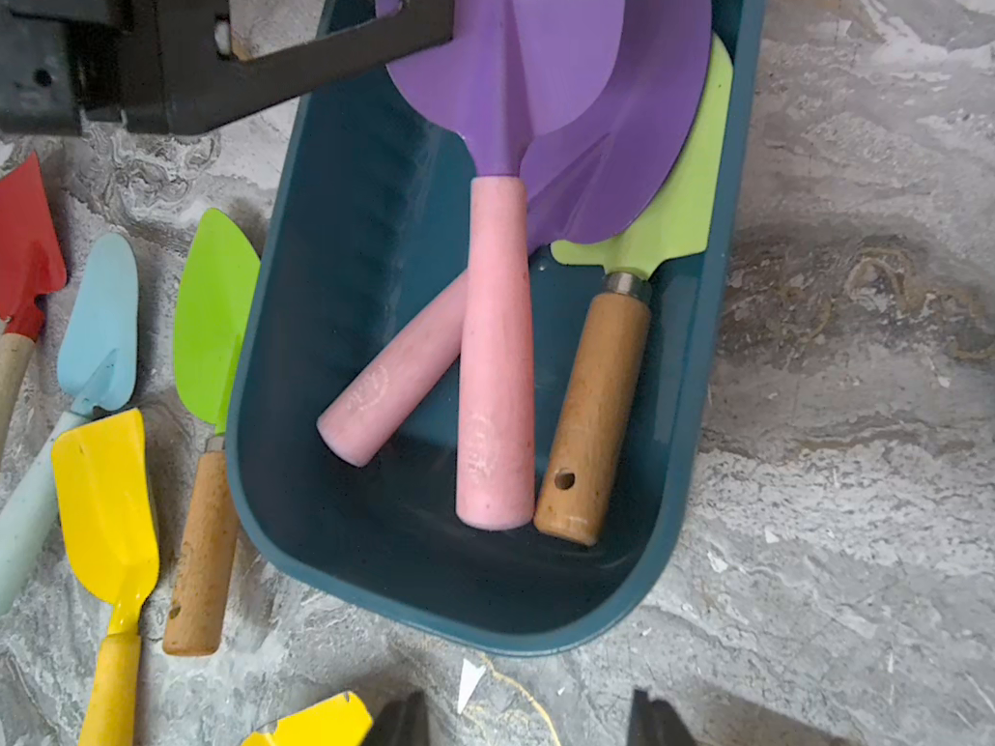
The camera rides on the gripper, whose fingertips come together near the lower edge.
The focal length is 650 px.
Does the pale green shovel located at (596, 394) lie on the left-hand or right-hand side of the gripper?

right

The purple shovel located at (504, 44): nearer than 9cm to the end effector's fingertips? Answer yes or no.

no

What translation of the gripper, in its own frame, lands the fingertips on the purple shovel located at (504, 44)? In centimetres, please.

left 1.0cm; up 8.1cm; forward 14.8cm

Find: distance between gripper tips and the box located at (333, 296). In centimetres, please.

19.8cm

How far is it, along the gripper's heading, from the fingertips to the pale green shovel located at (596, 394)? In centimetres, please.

12.6cm

